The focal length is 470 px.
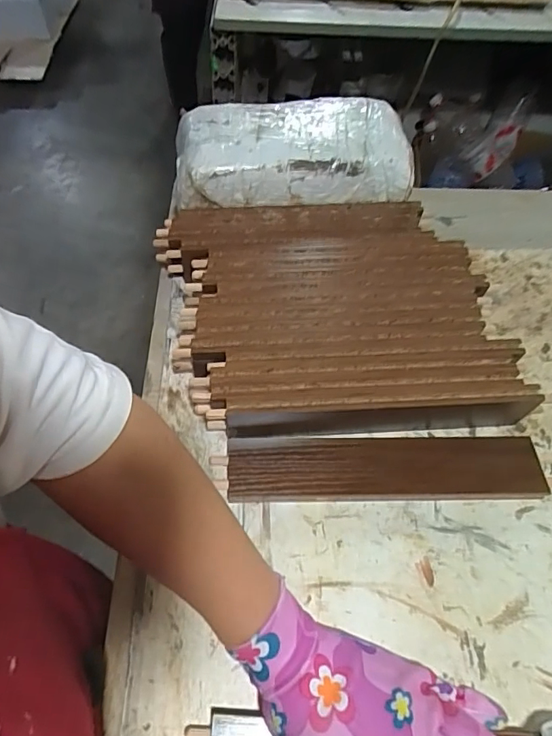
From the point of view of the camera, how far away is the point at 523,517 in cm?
39.9

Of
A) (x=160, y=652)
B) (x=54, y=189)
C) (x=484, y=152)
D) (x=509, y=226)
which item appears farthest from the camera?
(x=54, y=189)

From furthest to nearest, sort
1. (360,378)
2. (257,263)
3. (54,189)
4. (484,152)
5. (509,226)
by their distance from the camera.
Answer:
(54,189)
(484,152)
(509,226)
(257,263)
(360,378)

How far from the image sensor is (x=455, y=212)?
0.60m

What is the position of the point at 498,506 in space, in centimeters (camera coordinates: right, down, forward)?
(18.0, 11.3, 40.2)

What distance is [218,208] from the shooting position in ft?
1.62

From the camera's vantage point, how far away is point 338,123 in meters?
0.50

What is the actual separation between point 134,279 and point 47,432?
6.051ft

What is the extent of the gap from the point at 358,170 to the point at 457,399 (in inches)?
9.87

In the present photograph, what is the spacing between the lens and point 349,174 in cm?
48.9

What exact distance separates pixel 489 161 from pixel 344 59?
527 mm

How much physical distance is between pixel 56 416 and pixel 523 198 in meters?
0.61

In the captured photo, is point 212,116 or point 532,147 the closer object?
point 212,116

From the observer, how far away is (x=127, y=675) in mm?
314

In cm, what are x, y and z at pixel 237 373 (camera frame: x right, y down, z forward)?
(-3.2, 0.4, 38.8)

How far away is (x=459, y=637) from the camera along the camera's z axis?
348mm

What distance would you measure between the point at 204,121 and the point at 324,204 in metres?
0.15

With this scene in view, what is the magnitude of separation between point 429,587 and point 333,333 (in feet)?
0.70

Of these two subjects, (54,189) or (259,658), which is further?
(54,189)

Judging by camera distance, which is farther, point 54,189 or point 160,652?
point 54,189

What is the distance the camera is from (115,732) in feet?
0.98

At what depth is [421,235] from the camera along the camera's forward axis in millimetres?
496

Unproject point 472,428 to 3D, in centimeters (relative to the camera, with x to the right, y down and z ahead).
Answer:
(17.5, 5.4, 44.0)
